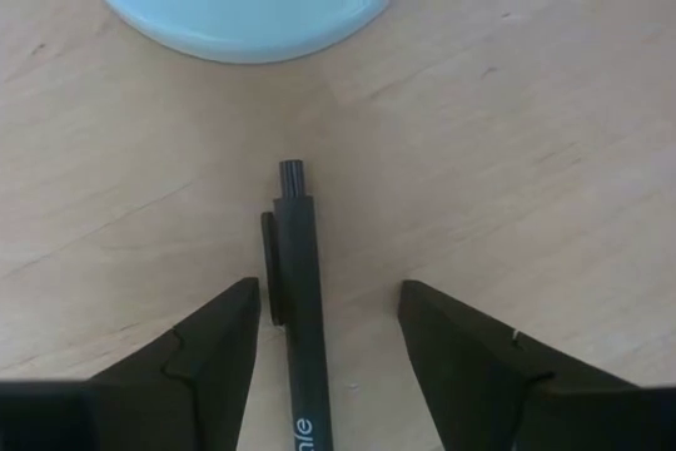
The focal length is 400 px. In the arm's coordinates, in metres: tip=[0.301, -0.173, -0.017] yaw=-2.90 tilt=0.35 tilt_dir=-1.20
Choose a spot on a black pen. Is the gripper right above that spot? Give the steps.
Black pen: at (304, 313)
Going straight down, the gripper lands at: (340, 293)
Gap right in the image ≈ -0.009 m
Gap up in the image ≈ -0.004 m
Image right, in the arm's axes = (cos(yaw), sin(yaw)) = (cos(-2.90), sin(-2.90)) = (-0.971, -0.239)
Image up, in the arm's axes = (-sin(yaw), cos(yaw)) = (0.239, -0.971)
Move = gap right × image right + gap up × image up = -0.009 × (-0.971, -0.239) + (-0.004) × (0.239, -0.971) = (0.008, 0.006) m
Target = tip + move = (0.301, -0.173) + (0.008, 0.006) = (0.309, -0.167) m
Distance to move = √(0.008² + 0.006²) = 0.010 m
Lined up (within 0.02 m)? 0.010 < 0.02, so yes
